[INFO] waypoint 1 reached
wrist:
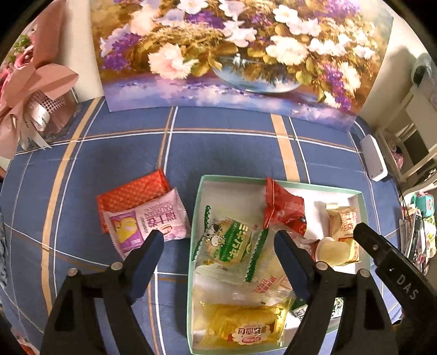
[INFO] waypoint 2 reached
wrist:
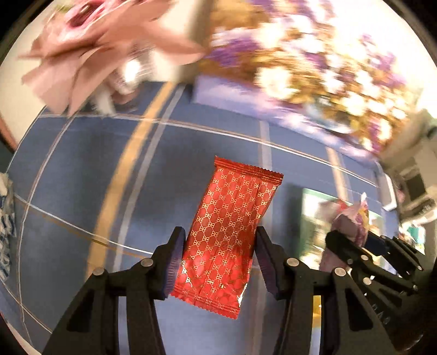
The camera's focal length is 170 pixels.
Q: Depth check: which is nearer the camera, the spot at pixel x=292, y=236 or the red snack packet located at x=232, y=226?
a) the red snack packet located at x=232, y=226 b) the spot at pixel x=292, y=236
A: a) the red snack packet located at x=232, y=226
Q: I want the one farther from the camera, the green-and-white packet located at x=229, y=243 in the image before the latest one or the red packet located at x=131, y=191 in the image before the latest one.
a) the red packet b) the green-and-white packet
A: a) the red packet
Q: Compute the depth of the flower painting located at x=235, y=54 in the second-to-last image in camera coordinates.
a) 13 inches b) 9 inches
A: b) 9 inches
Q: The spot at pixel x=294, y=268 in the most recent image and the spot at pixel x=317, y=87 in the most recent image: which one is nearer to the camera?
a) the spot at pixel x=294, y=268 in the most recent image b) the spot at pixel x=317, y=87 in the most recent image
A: a) the spot at pixel x=294, y=268 in the most recent image
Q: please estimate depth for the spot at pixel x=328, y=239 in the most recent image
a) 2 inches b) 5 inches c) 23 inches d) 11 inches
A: b) 5 inches
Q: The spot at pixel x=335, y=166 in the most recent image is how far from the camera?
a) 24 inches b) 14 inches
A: b) 14 inches
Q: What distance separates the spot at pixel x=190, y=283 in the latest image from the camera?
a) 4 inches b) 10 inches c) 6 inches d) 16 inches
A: a) 4 inches
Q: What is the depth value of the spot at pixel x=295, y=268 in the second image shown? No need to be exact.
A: 3 inches
